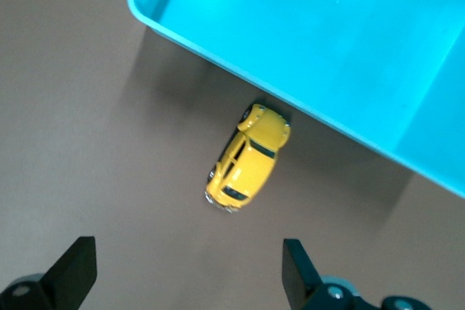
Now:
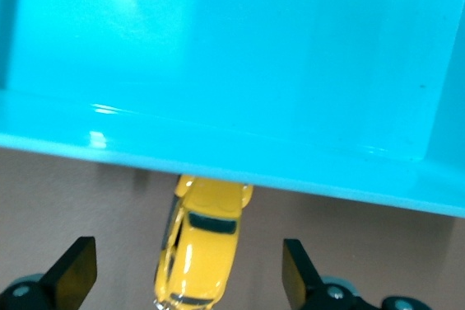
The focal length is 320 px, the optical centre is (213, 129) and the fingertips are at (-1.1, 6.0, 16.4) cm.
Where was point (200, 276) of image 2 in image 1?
[247, 179]
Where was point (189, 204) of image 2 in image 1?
[250, 134]
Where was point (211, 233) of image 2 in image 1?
[261, 154]
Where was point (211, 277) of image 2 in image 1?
[254, 181]
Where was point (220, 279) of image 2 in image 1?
[258, 185]
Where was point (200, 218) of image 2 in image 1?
[255, 144]
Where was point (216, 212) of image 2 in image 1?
[264, 143]
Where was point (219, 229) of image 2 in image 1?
[265, 153]
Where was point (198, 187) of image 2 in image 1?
[258, 125]
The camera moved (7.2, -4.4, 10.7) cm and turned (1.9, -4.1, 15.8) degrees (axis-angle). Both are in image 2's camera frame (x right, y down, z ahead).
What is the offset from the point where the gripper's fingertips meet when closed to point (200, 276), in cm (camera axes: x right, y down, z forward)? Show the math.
In image 1: (247, 179)
Lens distortion: small
Without the rotation = (247, 179) rotated by (-1.9, 4.1, -15.8) degrees = (284, 176)
Shift in y = 176 - 276 = -100 px
Pixels from centre = 176 - 129 = 47 px
Depth = (focal length × move down - pixels from centre × move ahead) / shift = (320 × (-4.4) - 47 × 10.7) / (-100) = (-1408 - 502.9) / (-100) = -1910.9 / (-100) = 19.1 cm
Right of the camera = (x - centre x) × depth / focal length = (200 - 213) × 19.1 / 320 = -0.8 cm
Down from the camera = (y - centre y) × depth / focal length = (276 - 129) × 19.1 / 320 = 8.8 cm
Offset = (right, down, depth) - fingertips = (-0.8, 8.8, 19.1) - (-1.1, 6.0, 16.4) = (0.3, 2.8, 2.7) cm
Is that point where the fingertips would close? no
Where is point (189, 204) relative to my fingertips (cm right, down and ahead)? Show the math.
In image 1: (250, 134)
Lens distortion: small
Without the rotation = (250, 134) rotated by (-1.9, 4.1, -15.8) degrees = (275, 131)
Shift in x = 275 - 189 = 86 px
Pixels from centre = 275 - 213 = 62 px
Depth = (focal length × move right - pixels from centre × move ahead) / shift = (320 × 7.2 - 62 × 10.7) / 86 = (2304 - 663.4) / 86 = 1640.6 / 86 = 19.1 cm
Right of the camera = (x - centre x) × depth / focal length = (189 - 213) × 19.1 / 320 = -1.4 cm
Down from the camera = (y - centre y) × depth / focal length = (204 - 129) × 19.1 / 320 = 4.5 cm
Offset = (right, down, depth) - fingertips = (-1.4, 4.5, 19.1) - (-1.1, 6.0, 16.4) = (-0.3, -1.5, 2.7) cm
Is that point where the fingertips would close? no
